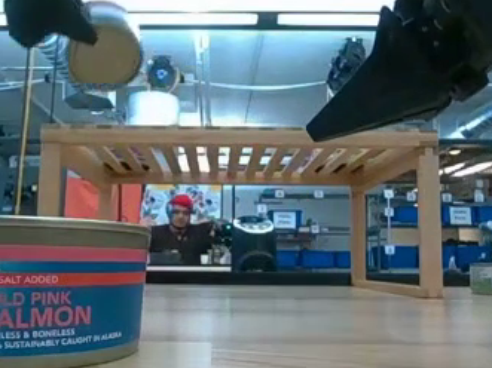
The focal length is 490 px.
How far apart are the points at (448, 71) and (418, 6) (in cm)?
6.8
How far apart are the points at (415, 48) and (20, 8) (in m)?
0.29
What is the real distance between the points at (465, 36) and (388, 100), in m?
0.05
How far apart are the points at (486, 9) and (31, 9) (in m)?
0.31
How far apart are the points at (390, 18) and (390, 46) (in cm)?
1.7
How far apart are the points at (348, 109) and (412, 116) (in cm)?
4.3
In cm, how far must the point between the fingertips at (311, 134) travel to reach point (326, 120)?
1.4
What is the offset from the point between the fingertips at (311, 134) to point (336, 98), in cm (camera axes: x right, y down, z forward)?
1.2, -1.9, -1.5
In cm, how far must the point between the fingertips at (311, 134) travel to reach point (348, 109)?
2.8
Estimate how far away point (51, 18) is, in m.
0.37
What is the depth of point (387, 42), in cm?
26.5
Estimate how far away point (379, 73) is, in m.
0.27
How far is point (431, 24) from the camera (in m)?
0.24
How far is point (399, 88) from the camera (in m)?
0.27
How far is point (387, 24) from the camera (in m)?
0.26
